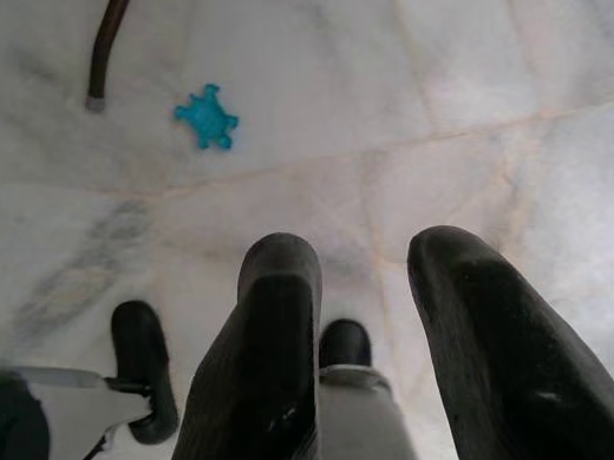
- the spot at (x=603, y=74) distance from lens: 61.4 cm
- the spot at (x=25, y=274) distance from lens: 66.2 cm
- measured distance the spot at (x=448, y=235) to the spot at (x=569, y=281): 60.4 cm
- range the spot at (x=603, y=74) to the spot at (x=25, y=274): 82.4 cm
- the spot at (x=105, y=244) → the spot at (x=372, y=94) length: 41.5 cm
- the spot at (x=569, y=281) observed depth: 60.5 cm
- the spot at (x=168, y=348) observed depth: 64.0 cm
